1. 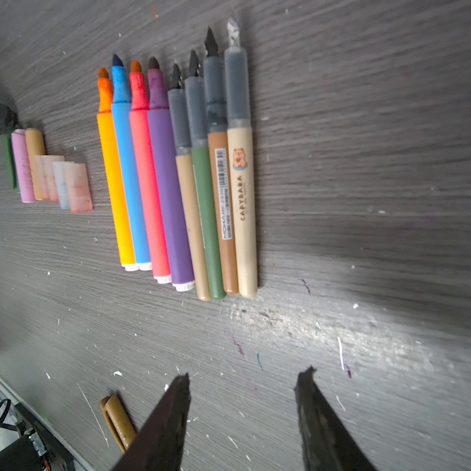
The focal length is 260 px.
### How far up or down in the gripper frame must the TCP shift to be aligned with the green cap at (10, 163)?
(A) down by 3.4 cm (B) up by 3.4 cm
B

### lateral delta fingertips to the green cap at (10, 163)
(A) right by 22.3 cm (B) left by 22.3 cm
B

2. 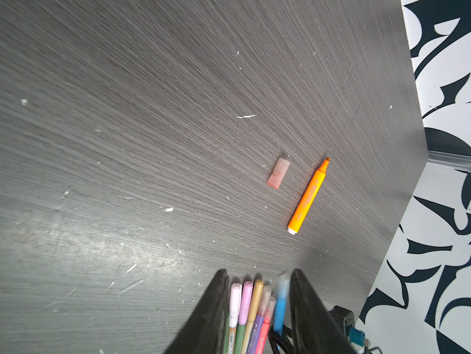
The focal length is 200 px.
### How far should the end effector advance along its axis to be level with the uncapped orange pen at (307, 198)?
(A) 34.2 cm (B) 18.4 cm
B

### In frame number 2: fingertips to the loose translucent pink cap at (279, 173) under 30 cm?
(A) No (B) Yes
B

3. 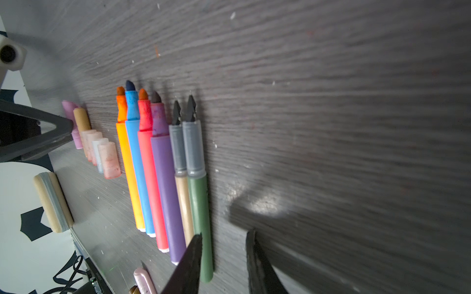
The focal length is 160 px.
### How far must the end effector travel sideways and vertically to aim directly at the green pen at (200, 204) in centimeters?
left by 1.4 cm; up by 1.4 cm

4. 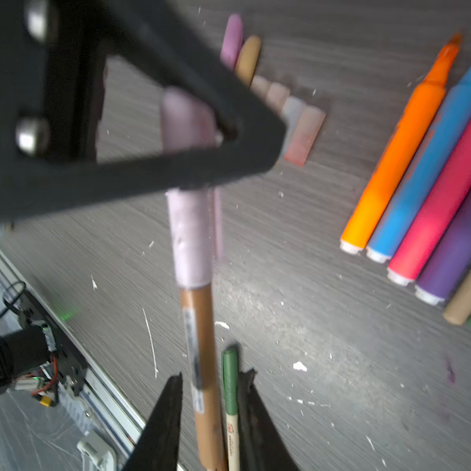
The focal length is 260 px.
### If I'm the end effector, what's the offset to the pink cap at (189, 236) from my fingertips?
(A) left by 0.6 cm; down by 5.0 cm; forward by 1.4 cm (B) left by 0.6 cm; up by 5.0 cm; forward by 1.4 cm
B

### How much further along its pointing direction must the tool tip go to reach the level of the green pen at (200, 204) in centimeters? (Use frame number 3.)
1.4 cm

